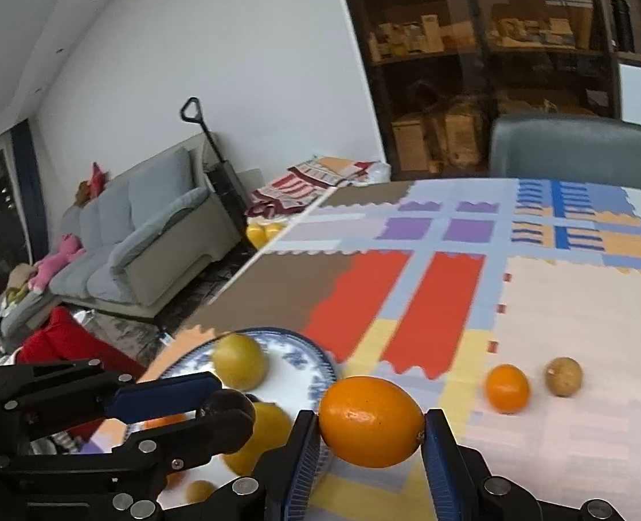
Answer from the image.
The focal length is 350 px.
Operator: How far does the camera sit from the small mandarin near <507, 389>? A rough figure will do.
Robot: 19 centimetres
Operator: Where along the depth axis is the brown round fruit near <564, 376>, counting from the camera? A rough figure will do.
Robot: 19 centimetres
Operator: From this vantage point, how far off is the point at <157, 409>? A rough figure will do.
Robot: 15 centimetres
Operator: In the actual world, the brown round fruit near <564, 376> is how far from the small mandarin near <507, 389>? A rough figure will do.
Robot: 4 centimetres
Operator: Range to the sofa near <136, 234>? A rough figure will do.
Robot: 169 centimetres
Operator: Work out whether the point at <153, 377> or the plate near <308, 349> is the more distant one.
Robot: the point at <153, 377>
